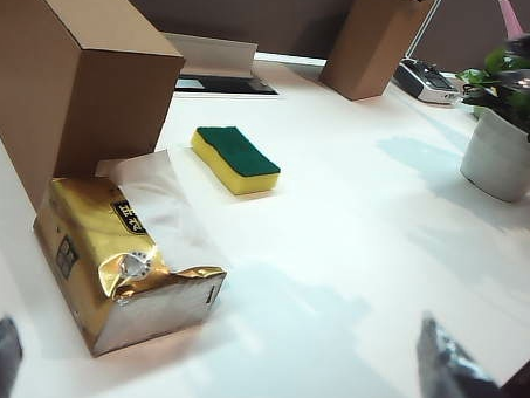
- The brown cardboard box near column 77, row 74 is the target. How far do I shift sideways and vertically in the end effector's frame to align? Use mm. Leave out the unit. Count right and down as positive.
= (-138, 82)
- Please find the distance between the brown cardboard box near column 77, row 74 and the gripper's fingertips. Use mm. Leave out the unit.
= 345
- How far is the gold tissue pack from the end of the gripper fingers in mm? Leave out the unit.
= 295
